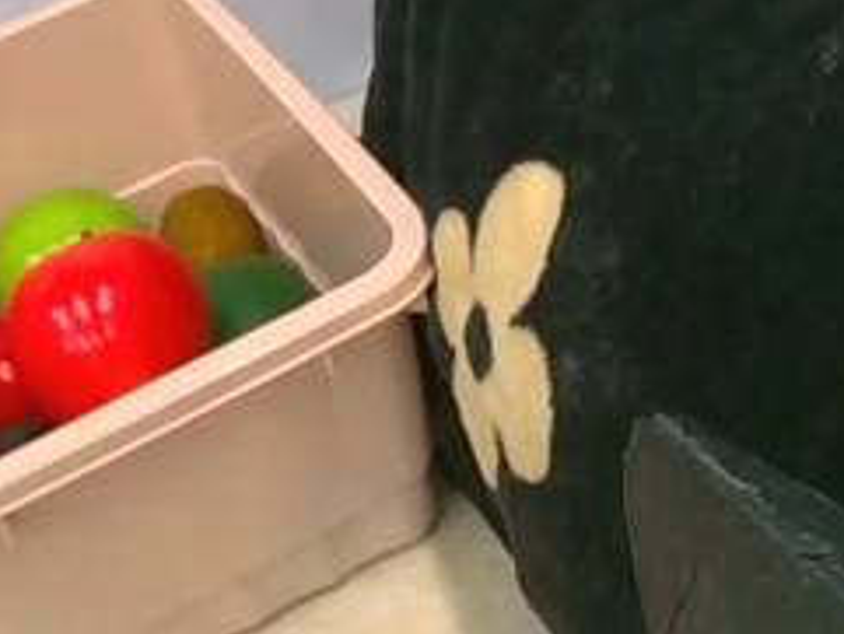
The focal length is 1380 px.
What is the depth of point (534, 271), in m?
0.347
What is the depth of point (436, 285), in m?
0.429
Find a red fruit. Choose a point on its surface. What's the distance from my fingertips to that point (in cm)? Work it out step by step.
Where the fingertips would meet: pixel (269, 443), depth ≈ 14.9 cm
Red fruit: pixel (106, 313), depth ≈ 50.2 cm
Forward = object depth - fingertip depth = 50.2 - 14.9 = 35.3 cm
Right of the fingertips ≈ -6.8 cm
Down from the fingertips ≈ 0.1 cm
Distance = √(forward² + right² + down²) = √(35.3² + (-6.8)² + 0.1²) = 35.9 cm
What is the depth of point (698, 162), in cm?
29.3
